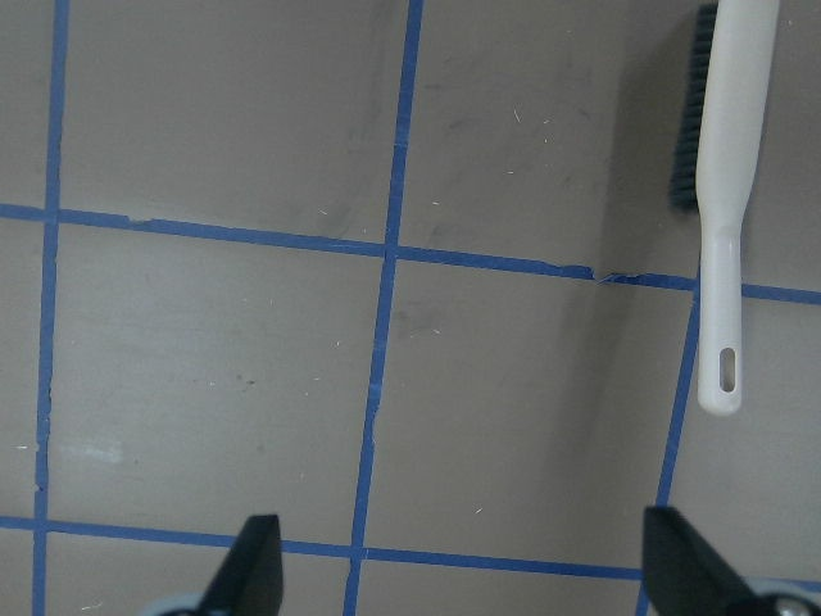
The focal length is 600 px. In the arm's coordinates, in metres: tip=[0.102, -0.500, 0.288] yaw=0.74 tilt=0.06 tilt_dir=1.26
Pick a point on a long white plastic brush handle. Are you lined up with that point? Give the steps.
Long white plastic brush handle: pixel (745, 22)
Going straight down, the gripper lands at: (412, 358)
Offset right in the picture ≈ 0.210 m
Offset up in the picture ≈ 0.216 m
Picture right, in the arm's axes = (cos(yaw), sin(yaw)) = (cos(0.74), sin(0.74)) = (0.738, 0.674)
Picture up, in the arm's axes = (-sin(yaw), cos(yaw)) = (-0.674, 0.738)
Move = offset right × picture right + offset up × picture up = 0.210 × (0.738, 0.674) + 0.216 × (-0.674, 0.738) = (0.009, 0.301) m
New position = tip + move = (0.102, -0.500) + (0.009, 0.301) = (0.111, -0.199) m
Distance to move = √(0.009² + 0.301²) = 0.301 m
Lined up (within 0.02 m)? 0.301 ≥ 0.02, so no
